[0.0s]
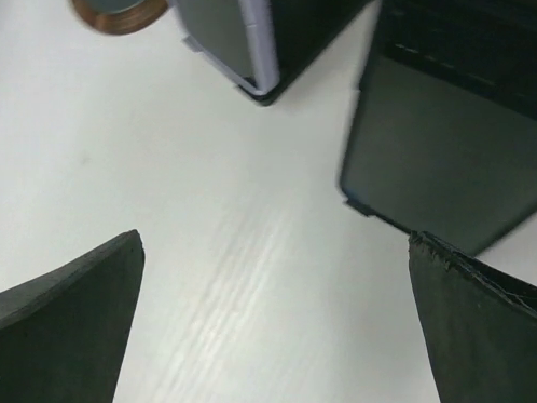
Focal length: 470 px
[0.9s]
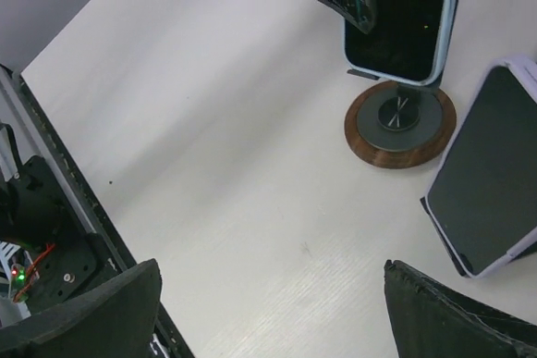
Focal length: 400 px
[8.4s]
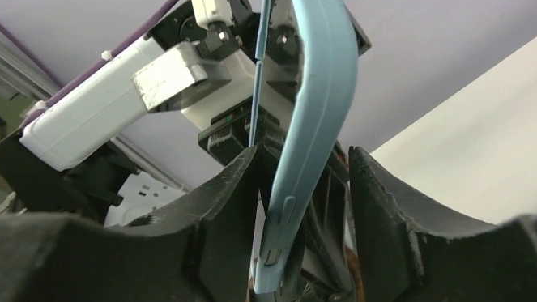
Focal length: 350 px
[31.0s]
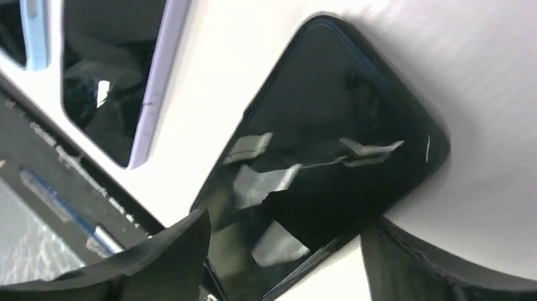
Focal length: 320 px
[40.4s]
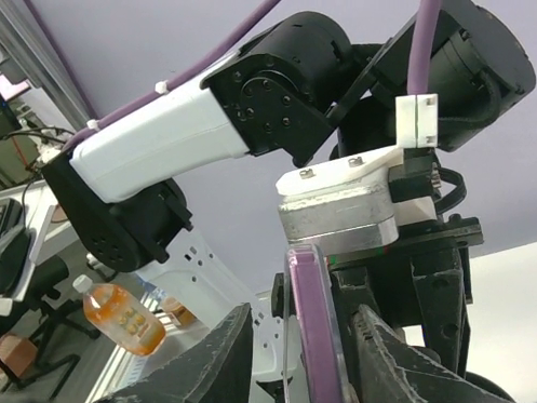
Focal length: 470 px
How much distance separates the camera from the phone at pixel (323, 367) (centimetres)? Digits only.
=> 12.8
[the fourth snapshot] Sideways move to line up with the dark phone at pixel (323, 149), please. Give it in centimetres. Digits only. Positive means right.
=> 1.7
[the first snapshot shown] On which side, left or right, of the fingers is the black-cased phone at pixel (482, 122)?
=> right
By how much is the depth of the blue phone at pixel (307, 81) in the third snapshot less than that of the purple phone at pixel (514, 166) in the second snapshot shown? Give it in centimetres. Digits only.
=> 12.0
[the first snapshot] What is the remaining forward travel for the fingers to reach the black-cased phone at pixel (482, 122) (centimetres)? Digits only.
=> 2.2
